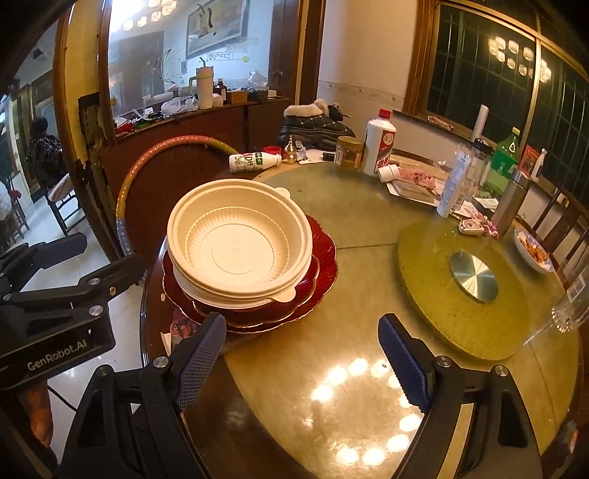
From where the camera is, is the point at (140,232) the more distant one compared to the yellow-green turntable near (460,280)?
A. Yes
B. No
A. Yes
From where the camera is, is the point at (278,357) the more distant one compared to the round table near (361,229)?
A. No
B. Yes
A. No
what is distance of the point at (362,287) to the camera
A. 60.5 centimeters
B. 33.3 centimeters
B. 33.3 centimeters
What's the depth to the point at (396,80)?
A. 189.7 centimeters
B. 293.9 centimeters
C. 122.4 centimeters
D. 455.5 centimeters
C. 122.4 centimeters
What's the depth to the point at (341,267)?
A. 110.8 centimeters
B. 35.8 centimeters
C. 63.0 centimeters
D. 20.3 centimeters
B. 35.8 centimeters
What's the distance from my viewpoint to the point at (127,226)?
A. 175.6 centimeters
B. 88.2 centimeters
B. 88.2 centimeters
